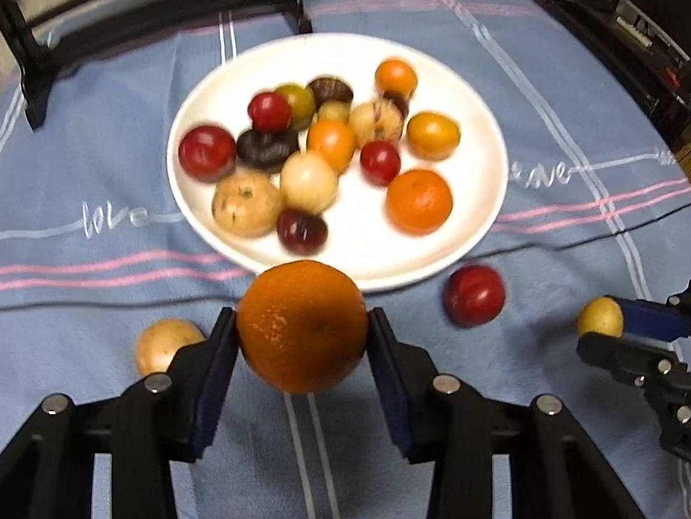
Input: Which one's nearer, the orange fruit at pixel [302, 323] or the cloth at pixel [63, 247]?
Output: orange fruit
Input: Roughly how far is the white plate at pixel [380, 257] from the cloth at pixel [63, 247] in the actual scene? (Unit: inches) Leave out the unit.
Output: 9.6
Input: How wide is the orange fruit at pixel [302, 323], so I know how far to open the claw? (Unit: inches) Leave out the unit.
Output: 1.6
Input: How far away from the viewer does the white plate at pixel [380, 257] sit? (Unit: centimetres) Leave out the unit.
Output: 22.6
